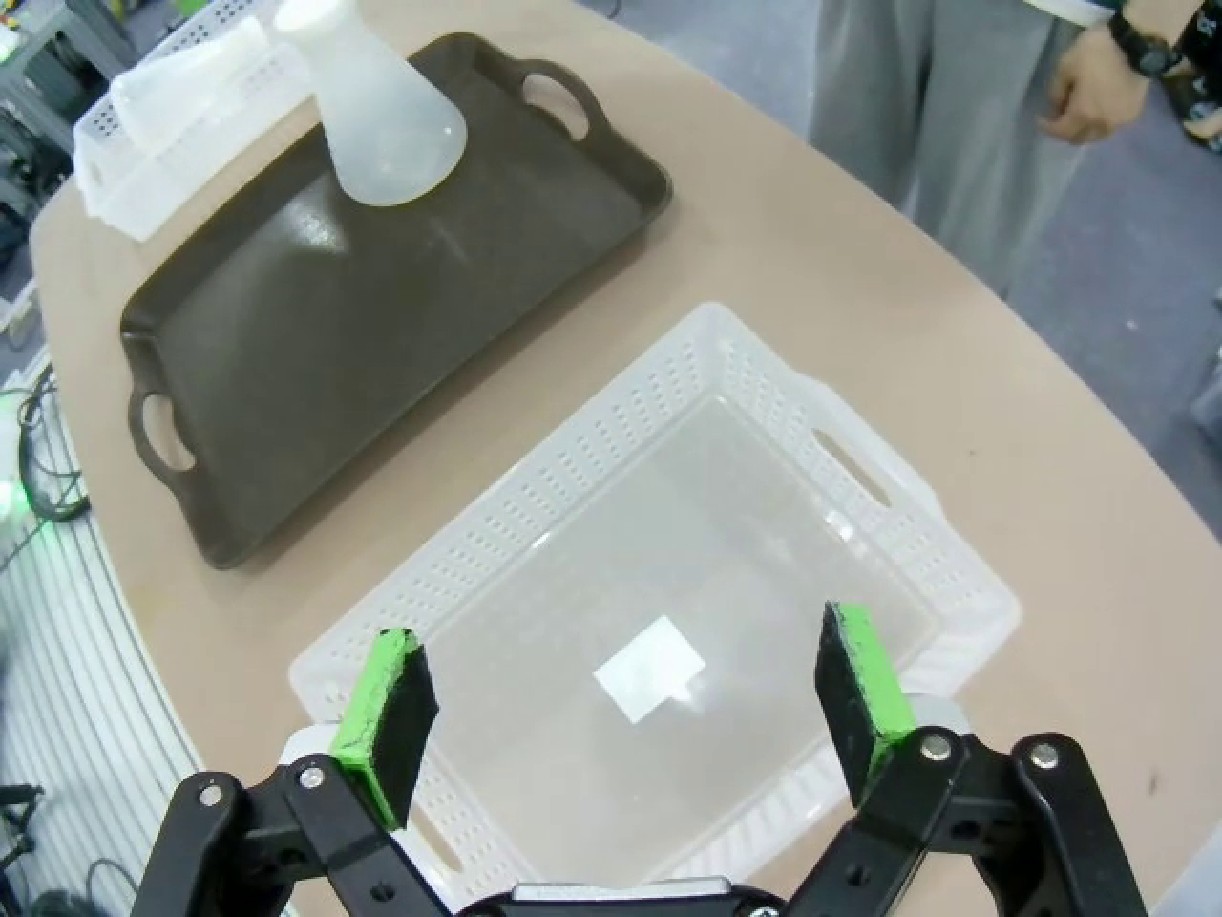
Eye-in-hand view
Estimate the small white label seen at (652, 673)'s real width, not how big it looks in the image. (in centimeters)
5.1 centimeters

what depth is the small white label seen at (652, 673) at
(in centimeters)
36.3 centimeters

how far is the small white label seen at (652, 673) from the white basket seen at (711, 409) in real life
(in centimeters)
15.3 centimeters

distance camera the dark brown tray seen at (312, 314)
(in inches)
18.2 inches

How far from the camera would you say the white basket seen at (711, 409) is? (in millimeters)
397 millimeters

